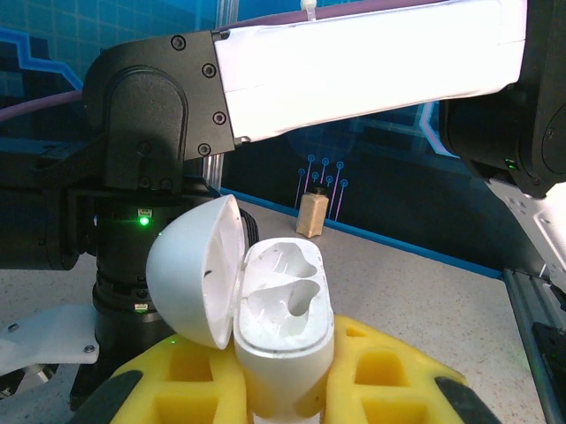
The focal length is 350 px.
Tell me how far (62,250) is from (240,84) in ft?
0.412

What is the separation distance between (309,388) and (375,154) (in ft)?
2.445

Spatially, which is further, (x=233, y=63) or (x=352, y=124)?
(x=352, y=124)

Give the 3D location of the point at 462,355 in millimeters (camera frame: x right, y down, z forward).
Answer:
(221, 177, 418)

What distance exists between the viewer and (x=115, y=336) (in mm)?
202

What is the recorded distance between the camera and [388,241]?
30.39 inches

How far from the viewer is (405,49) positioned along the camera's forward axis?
0.623 ft

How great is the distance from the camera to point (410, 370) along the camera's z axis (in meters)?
0.062

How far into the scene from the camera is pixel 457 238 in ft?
2.385

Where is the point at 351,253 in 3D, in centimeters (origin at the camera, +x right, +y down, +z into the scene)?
(13.0, 8.1, 65.4)

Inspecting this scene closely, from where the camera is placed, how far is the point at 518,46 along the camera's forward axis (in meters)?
0.202

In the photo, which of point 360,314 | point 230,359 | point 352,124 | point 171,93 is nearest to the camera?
point 230,359

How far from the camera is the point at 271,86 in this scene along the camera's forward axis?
0.175m

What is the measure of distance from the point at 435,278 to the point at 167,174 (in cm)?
56.4

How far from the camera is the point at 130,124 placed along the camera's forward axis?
0.502 feet

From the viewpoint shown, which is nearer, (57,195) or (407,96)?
(57,195)

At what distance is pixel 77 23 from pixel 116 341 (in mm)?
568

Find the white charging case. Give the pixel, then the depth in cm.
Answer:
(285, 327), 6.7 cm
